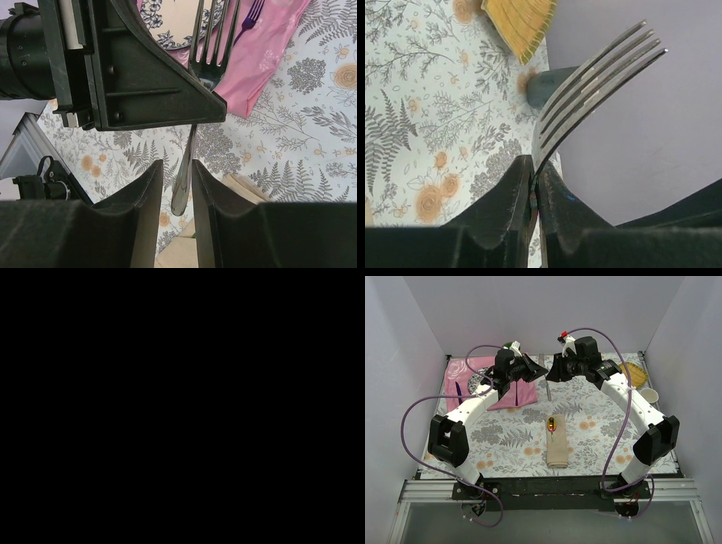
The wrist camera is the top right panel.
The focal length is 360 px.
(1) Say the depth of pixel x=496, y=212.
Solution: About 9 centimetres.
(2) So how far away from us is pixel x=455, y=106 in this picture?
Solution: 48 centimetres.
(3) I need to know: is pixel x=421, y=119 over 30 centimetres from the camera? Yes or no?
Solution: yes
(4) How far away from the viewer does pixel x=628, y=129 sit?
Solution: About 74 centimetres.
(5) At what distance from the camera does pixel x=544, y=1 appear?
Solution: Roughly 66 centimetres from the viewpoint.
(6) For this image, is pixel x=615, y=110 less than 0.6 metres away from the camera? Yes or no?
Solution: no
